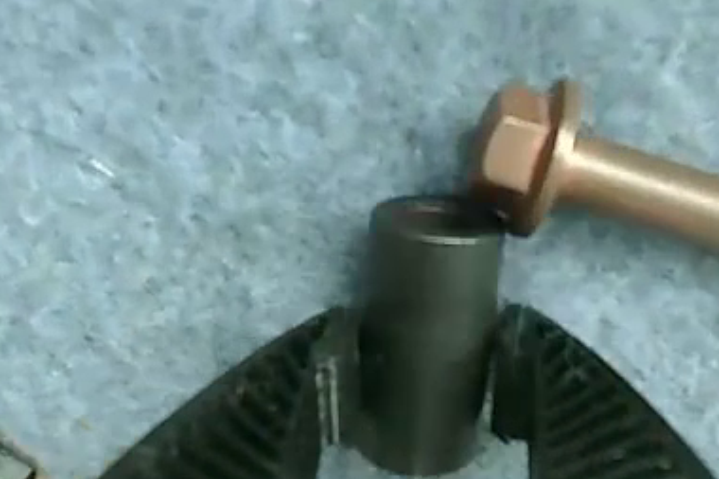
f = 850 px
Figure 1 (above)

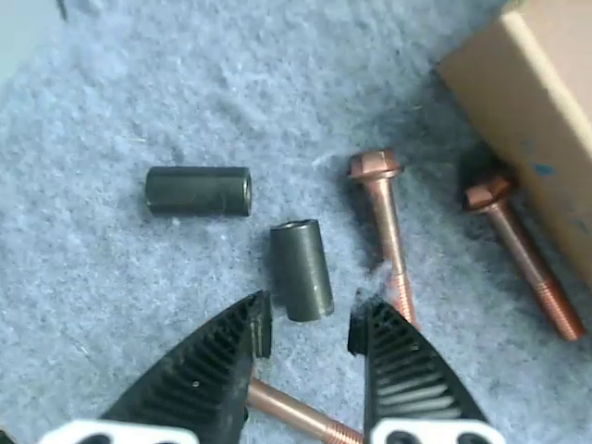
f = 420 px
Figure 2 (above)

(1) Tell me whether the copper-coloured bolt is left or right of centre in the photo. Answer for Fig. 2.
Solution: Right.
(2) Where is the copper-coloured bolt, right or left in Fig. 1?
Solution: Right.
